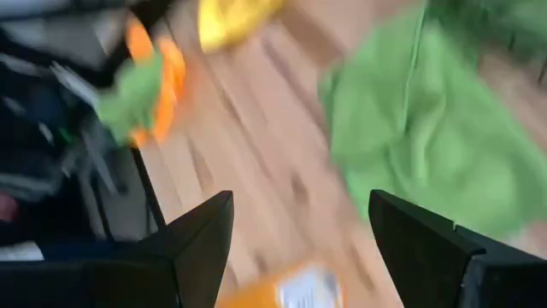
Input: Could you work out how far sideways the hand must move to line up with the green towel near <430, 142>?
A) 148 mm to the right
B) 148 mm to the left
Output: A
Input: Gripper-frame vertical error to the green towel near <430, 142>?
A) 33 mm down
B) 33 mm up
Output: A
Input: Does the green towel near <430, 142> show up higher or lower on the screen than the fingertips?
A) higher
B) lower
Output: A
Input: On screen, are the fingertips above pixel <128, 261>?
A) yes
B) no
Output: A
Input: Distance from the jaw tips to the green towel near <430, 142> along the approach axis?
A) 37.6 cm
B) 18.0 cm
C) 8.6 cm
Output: B
